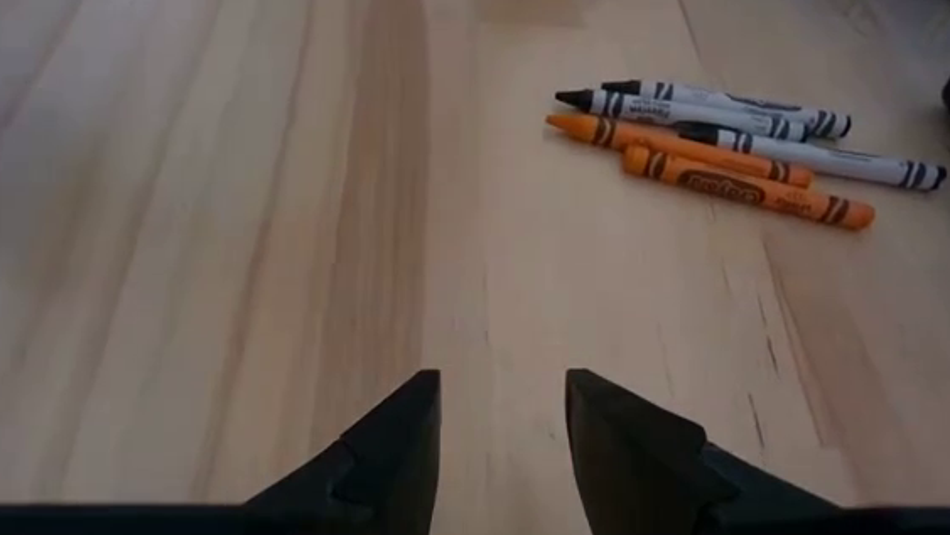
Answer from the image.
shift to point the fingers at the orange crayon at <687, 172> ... 6.5 centimetres to the right, then 3.4 centimetres up.
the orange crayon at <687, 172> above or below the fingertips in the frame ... Above.
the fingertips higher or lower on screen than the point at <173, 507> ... Higher.
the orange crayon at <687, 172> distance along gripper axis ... 9.2 centimetres.
